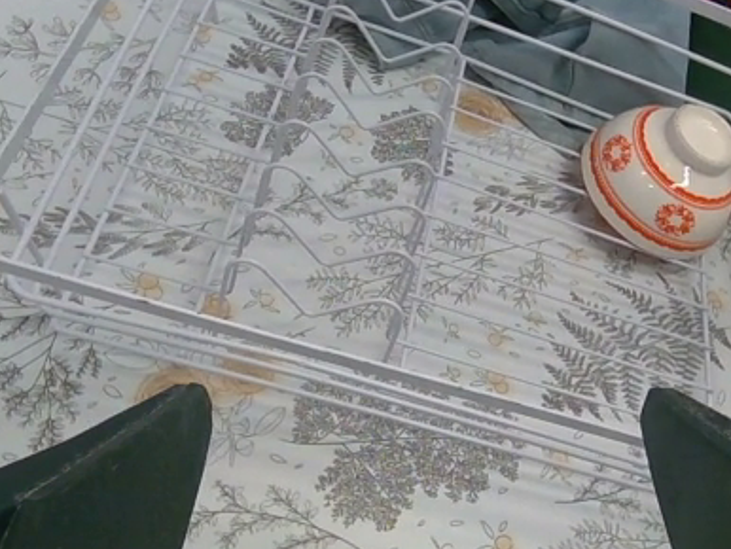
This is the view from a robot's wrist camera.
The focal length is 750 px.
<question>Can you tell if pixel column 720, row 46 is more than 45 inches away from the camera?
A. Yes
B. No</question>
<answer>B.</answer>
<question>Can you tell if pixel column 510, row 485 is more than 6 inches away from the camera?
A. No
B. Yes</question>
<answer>B.</answer>
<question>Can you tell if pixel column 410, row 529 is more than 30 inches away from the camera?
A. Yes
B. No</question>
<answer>B.</answer>
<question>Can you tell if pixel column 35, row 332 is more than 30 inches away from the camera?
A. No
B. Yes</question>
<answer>A.</answer>
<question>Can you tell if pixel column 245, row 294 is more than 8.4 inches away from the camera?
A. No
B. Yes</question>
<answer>B.</answer>
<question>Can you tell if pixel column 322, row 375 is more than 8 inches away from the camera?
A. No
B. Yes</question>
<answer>B.</answer>
